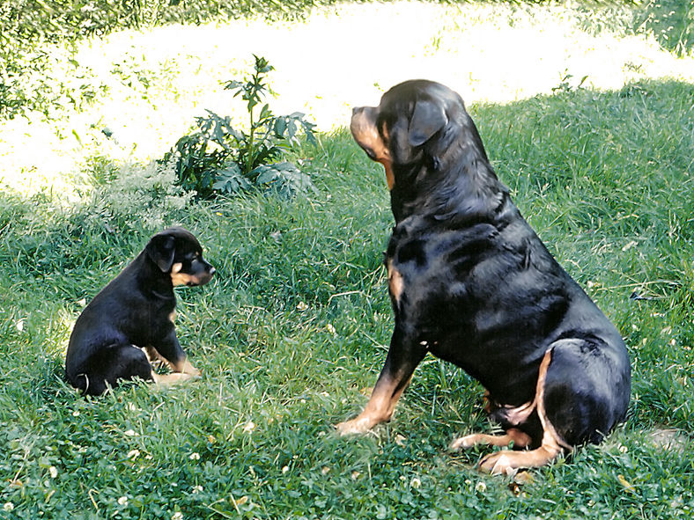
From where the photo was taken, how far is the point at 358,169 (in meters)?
6.32

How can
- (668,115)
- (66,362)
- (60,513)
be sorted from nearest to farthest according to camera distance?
(60,513)
(66,362)
(668,115)

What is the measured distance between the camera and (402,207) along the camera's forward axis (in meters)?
3.56

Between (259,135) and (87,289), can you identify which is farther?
(259,135)

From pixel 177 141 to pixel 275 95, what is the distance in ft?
3.60

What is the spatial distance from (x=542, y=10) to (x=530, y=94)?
3.89 metres

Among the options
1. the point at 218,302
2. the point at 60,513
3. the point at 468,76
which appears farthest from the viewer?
the point at 468,76

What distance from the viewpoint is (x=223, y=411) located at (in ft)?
12.4

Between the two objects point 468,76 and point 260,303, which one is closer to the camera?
point 260,303

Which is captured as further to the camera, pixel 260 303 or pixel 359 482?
pixel 260 303

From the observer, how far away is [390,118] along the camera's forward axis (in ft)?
11.2

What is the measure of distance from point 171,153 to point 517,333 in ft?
11.2

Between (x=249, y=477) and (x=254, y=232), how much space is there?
2249 mm

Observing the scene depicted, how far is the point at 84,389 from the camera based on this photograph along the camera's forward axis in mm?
3964

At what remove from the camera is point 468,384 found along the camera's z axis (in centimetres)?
414

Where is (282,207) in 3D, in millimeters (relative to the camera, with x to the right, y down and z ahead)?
(-460, -376, 5497)

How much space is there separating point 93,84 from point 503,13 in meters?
5.99

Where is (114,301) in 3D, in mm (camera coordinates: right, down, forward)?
(-1201, 214, 3998)

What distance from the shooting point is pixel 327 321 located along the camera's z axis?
4.69m

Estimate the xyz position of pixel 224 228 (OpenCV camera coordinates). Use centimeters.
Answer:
(-85, -22, 538)

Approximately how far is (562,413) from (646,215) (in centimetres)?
291

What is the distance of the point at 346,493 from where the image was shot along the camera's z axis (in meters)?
3.33

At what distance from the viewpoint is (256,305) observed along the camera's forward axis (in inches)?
191
